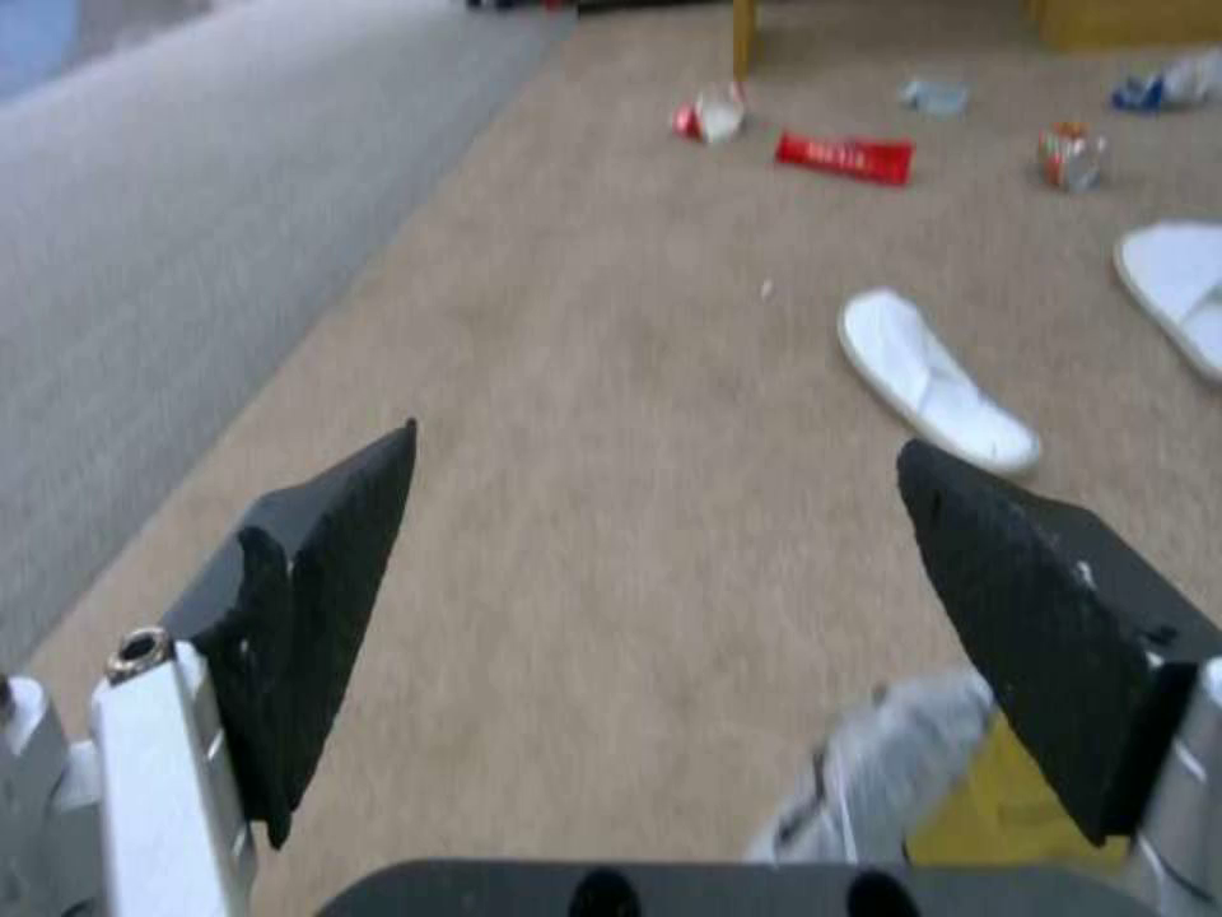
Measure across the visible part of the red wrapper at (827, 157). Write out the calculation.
Real size ≈ 21.5 cm
Endpoints: (775, 154), (908, 164)
Apparent size = √((908 - 775)² + (164 - 154)²) = 133 px
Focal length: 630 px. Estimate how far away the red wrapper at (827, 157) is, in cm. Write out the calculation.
Depth = focal length × real size / apparent size = 630 × 21.5 / 133 = 101.8 cm
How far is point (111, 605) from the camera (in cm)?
62.7
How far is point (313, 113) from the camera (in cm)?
169.1
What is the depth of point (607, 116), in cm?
135.4
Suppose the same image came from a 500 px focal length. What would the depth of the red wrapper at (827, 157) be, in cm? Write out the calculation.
Depth = focal length × real size / apparent size = 500 × 21.5 / 133 = 80.8 cm
